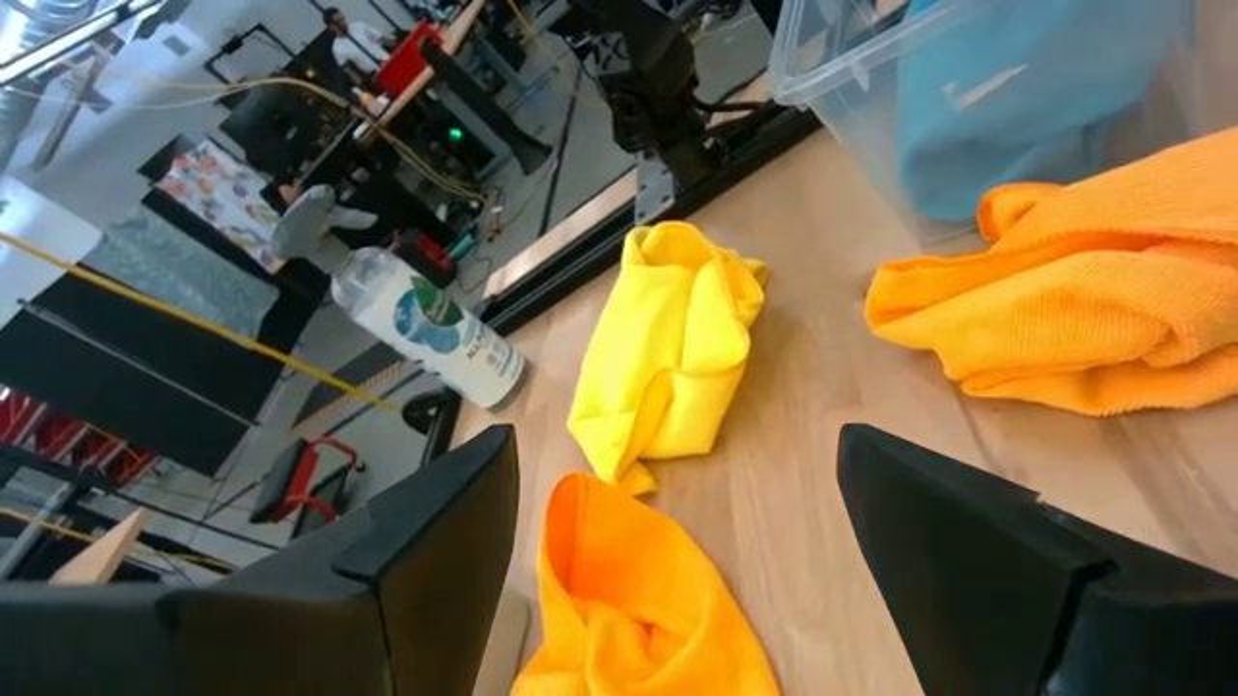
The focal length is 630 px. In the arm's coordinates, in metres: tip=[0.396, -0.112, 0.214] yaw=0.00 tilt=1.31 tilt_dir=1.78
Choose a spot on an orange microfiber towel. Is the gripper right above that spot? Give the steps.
Orange microfiber towel: at (1076, 319)
Where the gripper would land: below the image
Gap right in the image ≈ 0.095 m
Gap up in the image ≈ 0.131 m
Image right, in the arm's axes = (cos(yaw), sin(yaw)) = (cos(0.00), sin(0.00)) = (1.000, 0.000)
Image up, in the arm's axes = (-sin(yaw), cos(yaw)) = (0.000, 1.000)
Move = gap right · image right + gap up · image up = 0.095 · (1.000, 0.000) + 0.131 · (0.000, 1.000) = (0.095, 0.131) m
Target = tip + move = (0.396, -0.112) + (0.095, 0.131) = (0.491, 0.019) m
Length of the move = √(0.095² + 0.131²) = 0.162 m
Lined up (within 0.02 m)? 0.162 ≥ 0.02, so no
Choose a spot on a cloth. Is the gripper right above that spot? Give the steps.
Cloth: at (668, 345)
Where the gripper would land: below the image
Gap right in the image ≈ -0.103 m
Gap up in the image ≈ 0.277 m
Image right, in the arm's axes = (cos(yaw), sin(yaw)) = (cos(0.00), sin(0.00)) = (1.000, 0.000)
Image up, in the arm's axes = (-sin(yaw), cos(yaw)) = (0.000, 1.000)
Move = gap right · image right + gap up · image up = -0.103 · (1.000, 0.000) + 0.277 · (0.000, 1.000) = (-0.103, 0.277) m
Target = tip + move = (0.396, -0.112) + (-0.103, 0.277) = (0.293, 0.165) m
Length of the move = √((-0.103)² + 0.277²) = 0.296 m
Lined up (within 0.02 m)? 0.296 ≥ 0.02, so no
